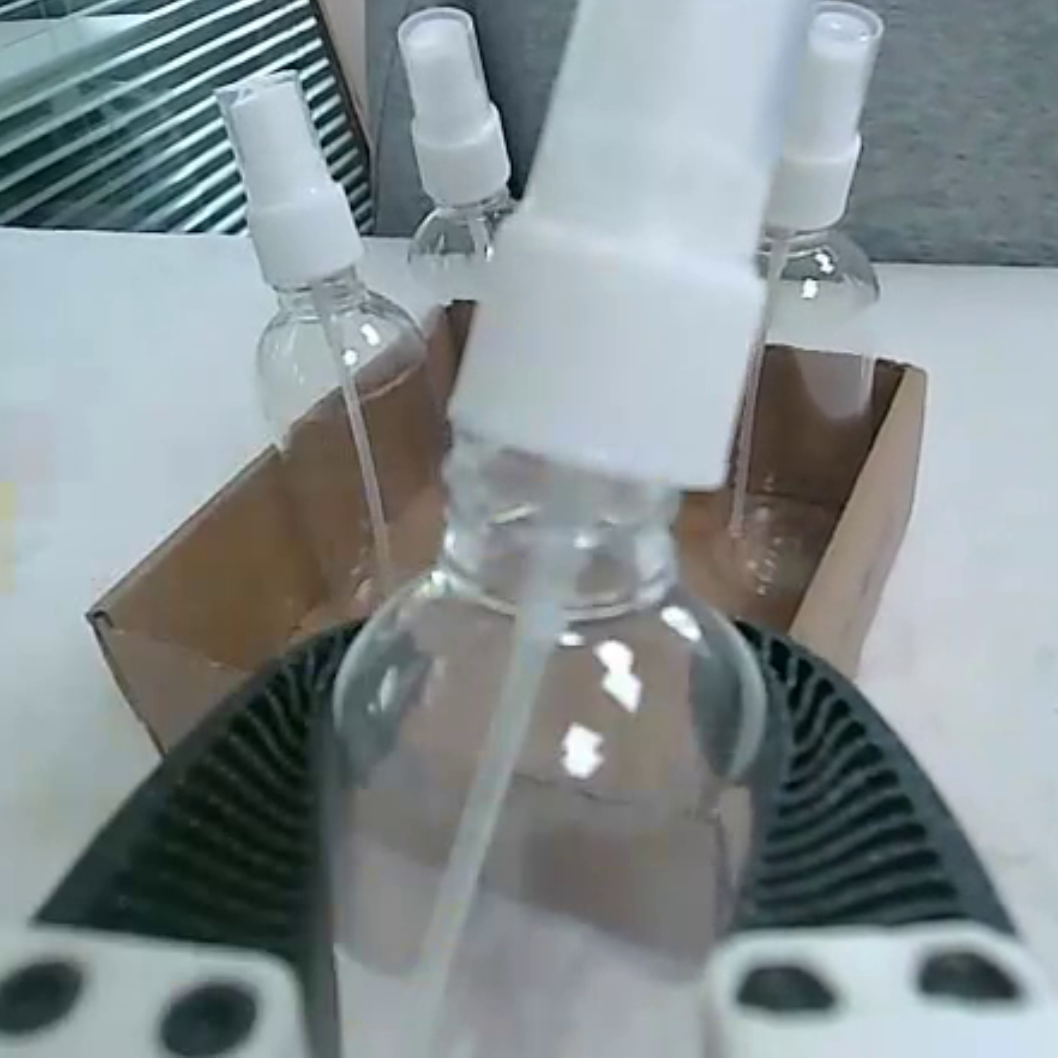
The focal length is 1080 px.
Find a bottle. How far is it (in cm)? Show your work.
Location: (358, 325)
Opposite edges: (257, 358), (414, 320)
Apparent size = √((414 − 257)² + (358 − 320)²) = 162 px
Actual size ≈ 3.8 cm
Distance from the camera = focal length × actual size ÷ apparent size = 1080 × 3.8 ÷ 162 = 25.3 cm
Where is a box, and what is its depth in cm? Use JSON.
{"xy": [226, 591], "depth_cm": 27.7}
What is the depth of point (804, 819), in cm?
9.6
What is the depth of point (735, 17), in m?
0.077
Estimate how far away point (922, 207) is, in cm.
43.6
